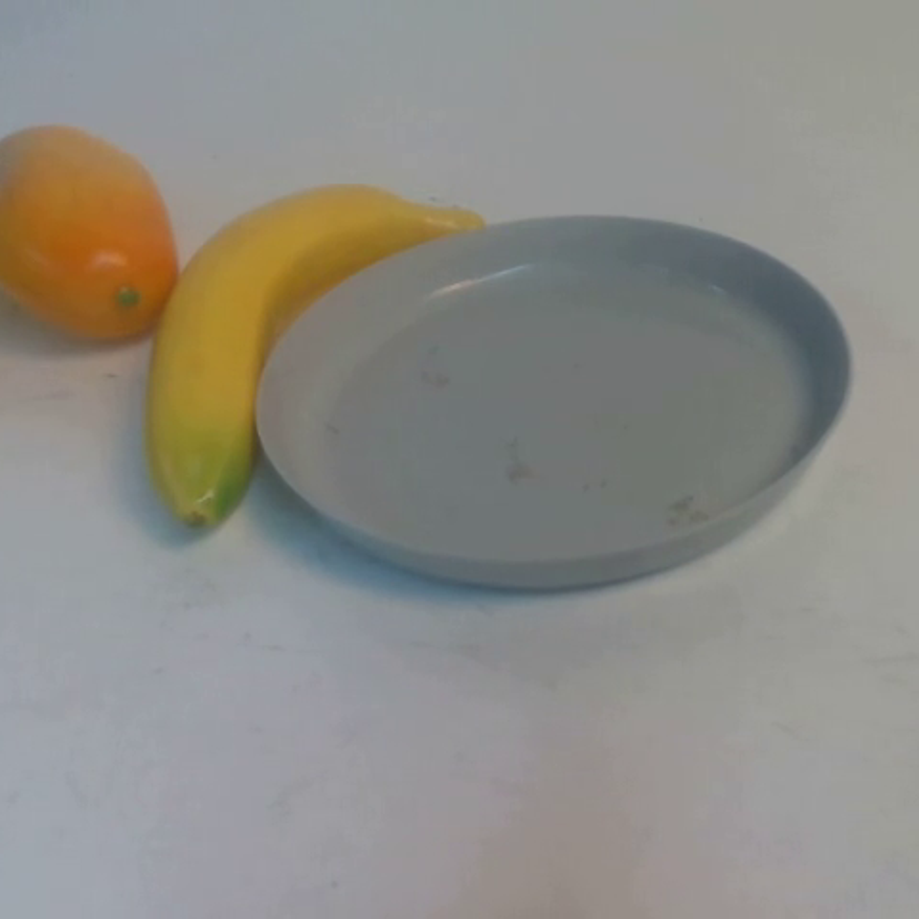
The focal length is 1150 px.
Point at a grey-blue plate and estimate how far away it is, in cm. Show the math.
Location: (793, 345)
Opposite edges: (259, 403), (841, 403)
Size in the image = 841 − 259 = 582 px
Real size ≈ 17.8 cm
Distance from the camera = focal length × real size ÷ size in the image = 1150 × 17.8 ÷ 582 = 35.2 cm
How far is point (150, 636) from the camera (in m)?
0.303
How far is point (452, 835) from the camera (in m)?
0.254
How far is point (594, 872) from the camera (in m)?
0.246
